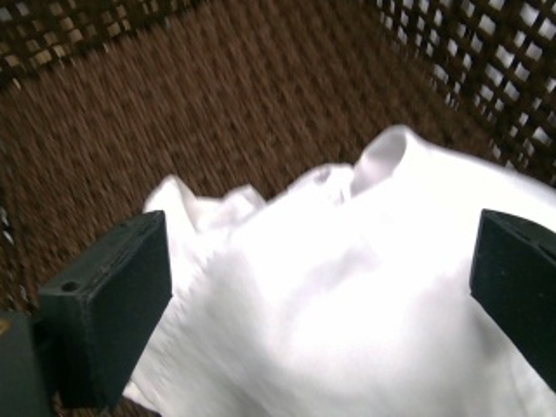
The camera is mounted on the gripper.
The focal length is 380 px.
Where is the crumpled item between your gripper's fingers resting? The white cloth is resting on the brown woven surface of what looks like a basket.
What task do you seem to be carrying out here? Picking up a cloth
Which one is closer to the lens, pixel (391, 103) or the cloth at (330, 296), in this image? The cloth at (330, 296).
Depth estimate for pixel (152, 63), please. Roughly 9.8 inches.
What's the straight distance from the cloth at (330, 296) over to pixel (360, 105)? Roughly 5.6 inches.
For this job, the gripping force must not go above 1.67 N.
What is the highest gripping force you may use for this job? The highest gripping force allowed is 1.67 N.
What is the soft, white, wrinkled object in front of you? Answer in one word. Cloth
